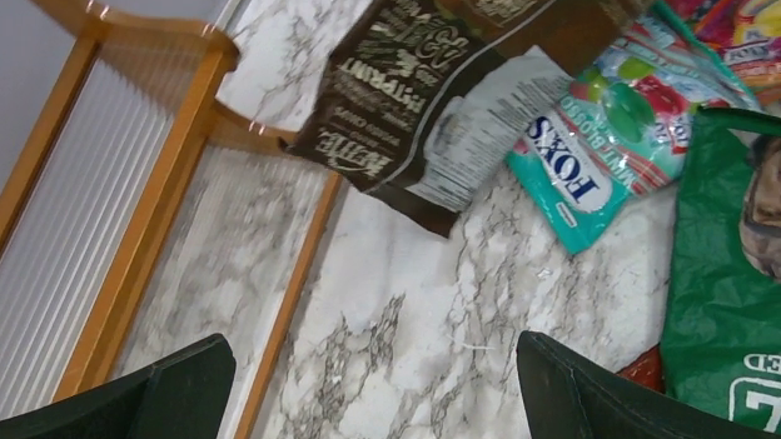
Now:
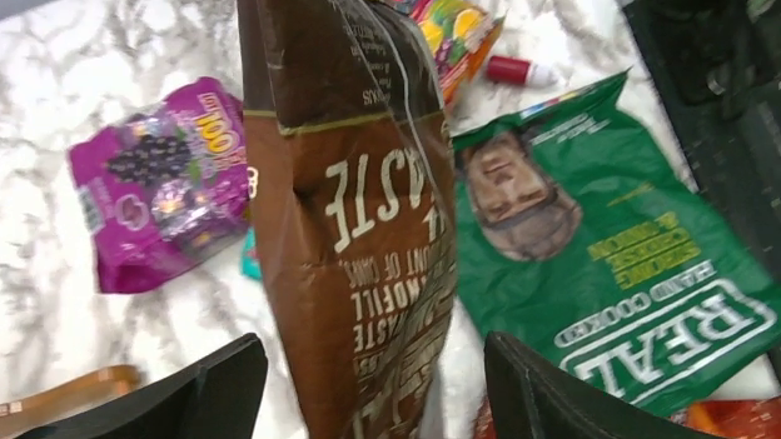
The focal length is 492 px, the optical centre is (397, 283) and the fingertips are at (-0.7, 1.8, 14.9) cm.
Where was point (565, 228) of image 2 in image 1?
out of view
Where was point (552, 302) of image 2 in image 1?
[765, 324]
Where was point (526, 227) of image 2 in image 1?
out of view
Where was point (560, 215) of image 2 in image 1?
out of view
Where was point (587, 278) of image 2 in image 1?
out of view
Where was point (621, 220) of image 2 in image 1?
out of view
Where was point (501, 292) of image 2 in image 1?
[717, 286]
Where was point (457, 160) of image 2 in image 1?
[759, 145]
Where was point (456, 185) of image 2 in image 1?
[740, 165]
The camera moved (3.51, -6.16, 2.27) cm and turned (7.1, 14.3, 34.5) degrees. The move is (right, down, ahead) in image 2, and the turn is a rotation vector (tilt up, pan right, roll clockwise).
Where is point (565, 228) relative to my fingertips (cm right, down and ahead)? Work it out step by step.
In image 1: out of view, so can't triangulate
Depth ≈ 35.6 cm
Right of the camera = (x - centre x) × depth / focal length = (565 - 397) × 35.6 / 492 = 12.2 cm
Down from the camera = (y - centre y) × depth / focal length = (228 - 283) × 35.6 / 492 = -4.0 cm
Offset = (right, down, depth) - fingertips = (12.2, -4.0, 35.6) - (-0.7, 1.8, 14.9) = (12.9, -5.8, 20.7) cm
If I closed now, would that point be between the fingertips? no
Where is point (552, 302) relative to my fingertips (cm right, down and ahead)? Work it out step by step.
In image 1: (765, 324)
Lens distortion: small
Corrected for the turn = (765, 324) rotated by (-7.1, -14.3, -34.5) degrees = (587, 219)
Parallax in y = 219 - 302 = -83 px
Pixels from centre = 219 - 283 = -64 px
Depth = (focal length × move down - pixels from centre × move ahead) / parallax = (492 × (-6.16) - (-64) × 2.27) / (-83) = (-3030.72 - (-145.28)) / (-83) = -2885.44 / (-83) = 34.8 cm
Right of the camera = (x - centre x) × depth / focal length = (552 - 397) × 34.8 / 492 = 11.0 cm
Down from the camera = (y - centre y) × depth / focal length = (302 - 283) × 34.8 / 492 = 1.3 cm
Offset = (right, down, depth) - fingertips = (11.0, 1.3, 34.8) - (-0.7, 1.8, 14.9) = (11.7, -0.5, 19.9) cm
If I closed now, would that point be between the fingertips? no
